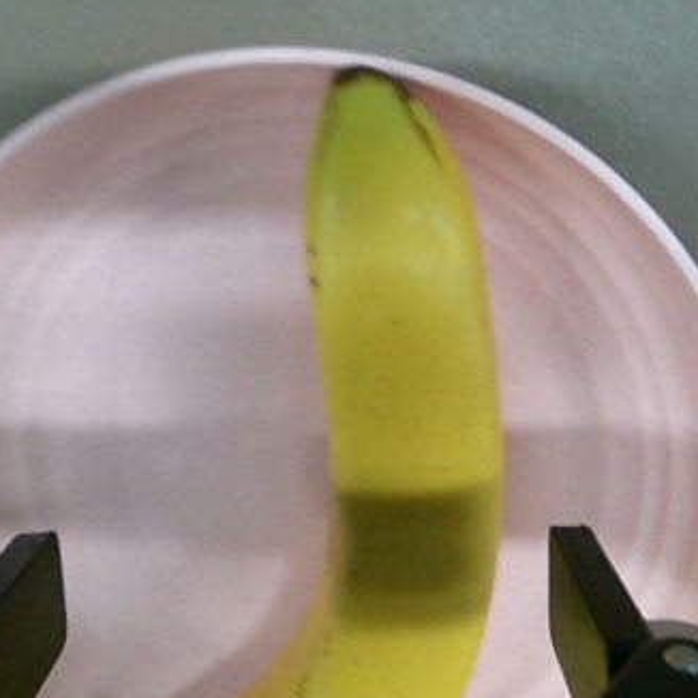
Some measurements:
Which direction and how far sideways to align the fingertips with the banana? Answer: 1.1 centimetres right
